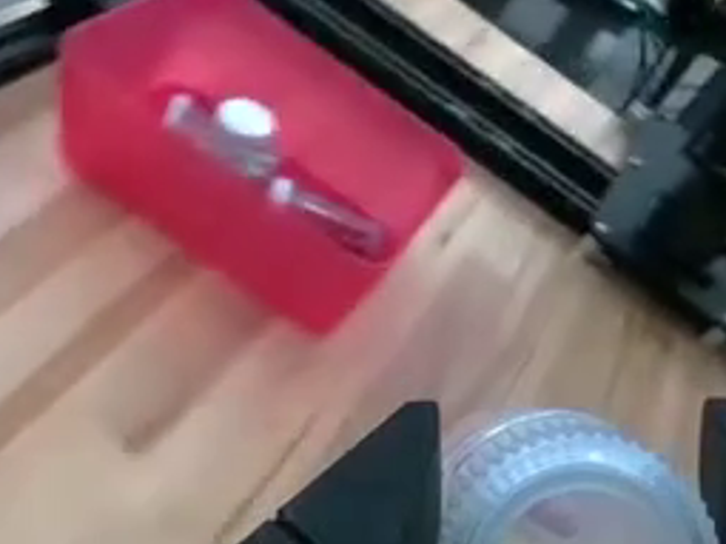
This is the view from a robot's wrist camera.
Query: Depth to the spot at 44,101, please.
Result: 516 millimeters
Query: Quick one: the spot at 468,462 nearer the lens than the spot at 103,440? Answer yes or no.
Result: yes
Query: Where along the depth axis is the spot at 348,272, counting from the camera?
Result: 437 millimeters
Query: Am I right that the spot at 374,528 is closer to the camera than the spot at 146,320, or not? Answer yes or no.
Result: yes
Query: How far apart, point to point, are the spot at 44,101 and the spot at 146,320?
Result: 148 millimeters
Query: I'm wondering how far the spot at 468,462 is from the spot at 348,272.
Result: 344 millimeters
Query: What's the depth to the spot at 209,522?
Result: 393 millimeters
